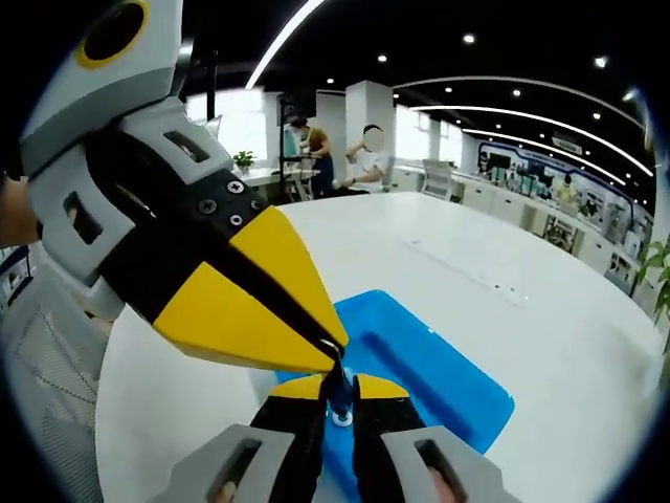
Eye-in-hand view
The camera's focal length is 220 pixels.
Q: is the spot at (302,172) behind the spot at (375,108) depth-wise
A: no
Q: Estimate how far from the lens the spot at (375,223) is.
A: That's 0.56 metres.
Q: In three-dimensional space, how far apart are the spot at (439,395) and the spot at (302,172)?
A: About 2.19 metres, straight-line.
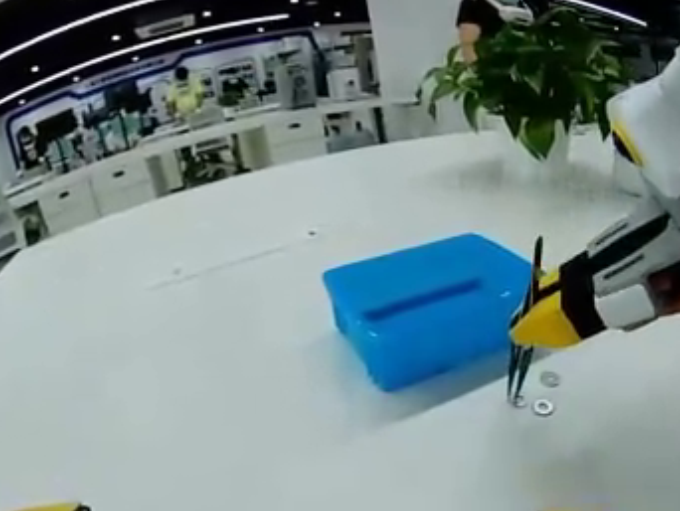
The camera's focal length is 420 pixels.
Q: is the spot at (348,424) behind the spot at (46,229) depth-wise
A: no
Q: Estimate how far from the lens the spot at (193,235) is.
A: That's 0.69 metres.
Q: In three-dimensional space, how far apart are the spot at (663,392) and the spot at (398,24)?
A: About 3.37 metres, straight-line.
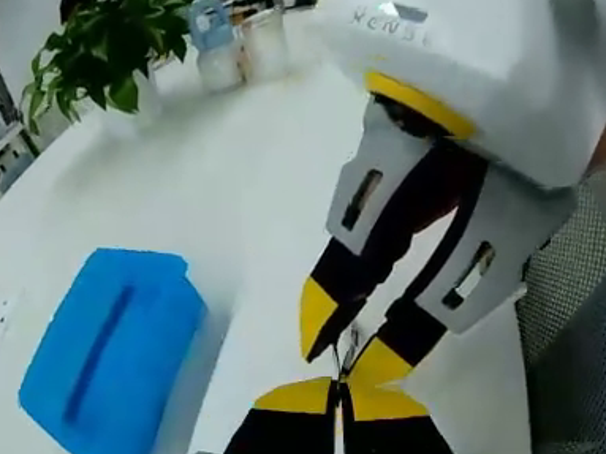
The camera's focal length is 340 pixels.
Q: is the spot at (284,195) behind the spot at (190,185) depth-wise
A: no
Q: Estimate how far from the lens the spot at (258,198) is.
A: That's 0.35 metres.
Q: In three-dimensional space, how far apart are the spot at (534,340) and the spot at (486,383)?
A: About 0.05 metres, straight-line.
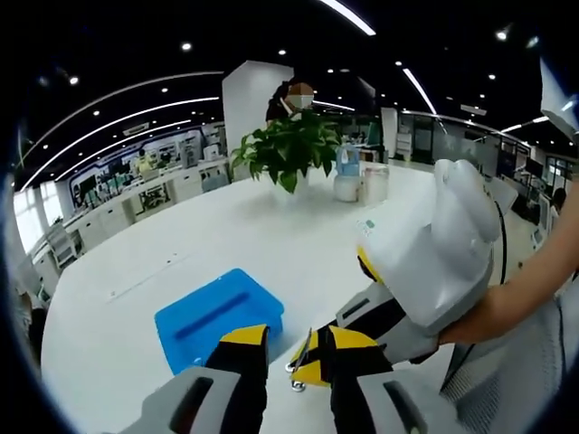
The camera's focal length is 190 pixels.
Q: is the spot at (262,137) behind the spot at (421,133) depth-wise
A: no
Q: Estimate how far from the lens the spot at (270,255) is.
A: That's 0.42 metres.
Q: In three-dimensional space, how far apart are the spot at (365,264) and the spot at (421,133)?
A: About 5.88 metres, straight-line.
